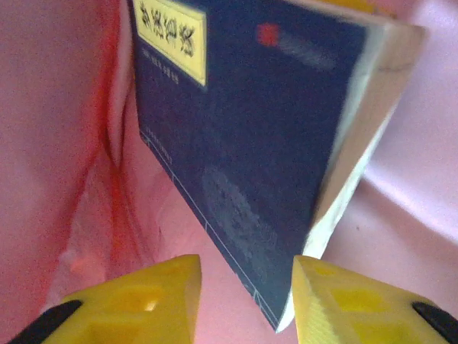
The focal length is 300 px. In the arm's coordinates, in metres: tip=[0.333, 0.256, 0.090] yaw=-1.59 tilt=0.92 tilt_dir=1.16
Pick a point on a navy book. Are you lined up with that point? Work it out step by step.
Navy book: at (259, 132)
Where the gripper would land, going straight down: (369, 218)
Gap right in the picture ≈ -0.016 m
Gap up in the picture ≈ 0.042 m
Picture right, in the arm's axes = (cos(yaw), sin(yaw)) = (cos(-1.59), sin(-1.59)) = (-0.019, -1.000)
Picture up, in the arm's axes = (-sin(yaw), cos(yaw)) = (1.000, -0.019)
Move = gap right × picture right + gap up × picture up = -0.016 × (-0.019, -1.000) + 0.042 × (1.000, -0.019) = (0.042, 0.015) m
Goal = tip + move = (0.333, 0.256) + (0.042, 0.015) = (0.375, 0.271) m
Distance to move = √(0.042² + 0.015²) = 0.045 m
Lined up (within 0.02 m)? 0.045 ≥ 0.02, so no
